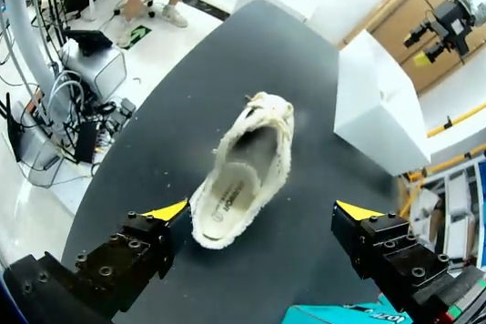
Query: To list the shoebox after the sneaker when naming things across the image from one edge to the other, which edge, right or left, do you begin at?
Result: Left.
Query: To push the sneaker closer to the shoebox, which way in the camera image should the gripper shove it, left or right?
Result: Right.
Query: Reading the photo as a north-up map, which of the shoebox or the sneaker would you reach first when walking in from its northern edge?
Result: The shoebox.
